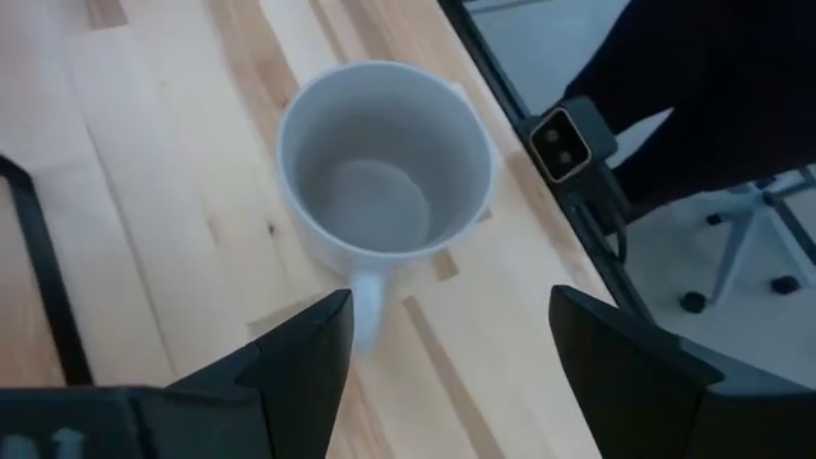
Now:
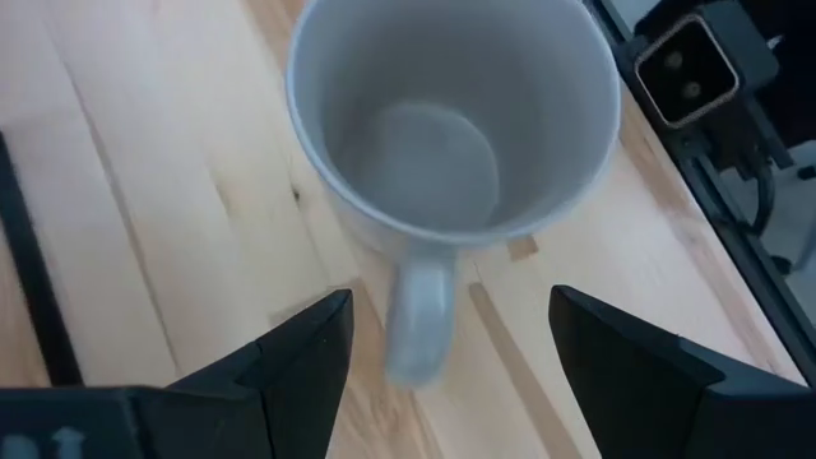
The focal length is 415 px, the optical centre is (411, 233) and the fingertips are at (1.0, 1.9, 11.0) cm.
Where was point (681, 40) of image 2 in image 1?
[555, 122]
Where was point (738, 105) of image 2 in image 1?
[594, 169]
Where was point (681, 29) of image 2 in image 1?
[554, 115]
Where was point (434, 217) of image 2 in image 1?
[378, 240]
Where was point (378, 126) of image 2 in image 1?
[337, 177]
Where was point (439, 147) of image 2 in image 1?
[381, 191]
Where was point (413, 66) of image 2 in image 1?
[363, 137]
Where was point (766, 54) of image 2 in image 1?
[608, 135]
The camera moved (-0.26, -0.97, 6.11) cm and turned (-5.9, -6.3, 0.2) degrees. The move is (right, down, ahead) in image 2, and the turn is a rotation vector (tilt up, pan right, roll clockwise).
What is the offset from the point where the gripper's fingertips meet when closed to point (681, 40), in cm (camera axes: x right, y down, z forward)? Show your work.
In image 1: (555, 122)
Lens distortion: small
Without the rotation = (555, 122) rotated by (5.9, 6.3, -0.2) degrees = (614, 68)
Shift in x = 614 − 681 = -67 px
Pixels from centre = 614 − 411 = 203 px
Depth = (focal length × move right − pixels from centre × move ahead) ÷ shift = (415 × (-0.26) − 203 × 6.11) ÷ (-67) = (-107.9 − 1240.33) ÷ (-67) = -1348.23 ÷ (-67) = 20.1 cm
Right of the camera ≈ 13.3 cm
Down from the camera ≈ -9.5 cm
From the fingertips = (right, down, depth) − fingertips = (13.3, -9.5, 20.1) − (1.0, 1.9, 11.0) = (12.3, -11.4, 9.1) cm
If I closed now, would that point be between the fingertips? no
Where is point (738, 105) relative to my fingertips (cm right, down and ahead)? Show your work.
In image 1: (594, 169)
Lens distortion: small
Without the rotation = (594, 169) rotated by (5.9, 6.3, -0.2) degrees = (656, 118)
Shift in x = 656 − 738 = -82 px
Pixels from centre = 656 − 411 = 245 px
Depth = (focal length × move right − pixels from centre × move ahead) ÷ shift = (415 × (-0.26) − 245 × 6.11) ÷ (-82) = (-107.9 − 1496.95) ÷ (-82) = -1604.85 ÷ (-82) = 19.6 cm
Right of the camera ≈ 15.7 cm
Down from the camera ≈ -6.2 cm
From the fingertips = (right, down, depth) − fingertips = (15.7, -6.2, 19.6) − (1.0, 1.9, 11.0) = (14.7, -8.1, 8.6) cm
If I closed now, would that point be between the fingertips? no
